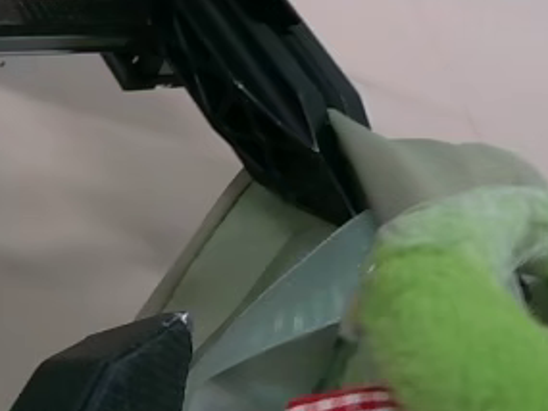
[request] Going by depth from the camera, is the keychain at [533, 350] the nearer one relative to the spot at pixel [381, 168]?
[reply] Yes
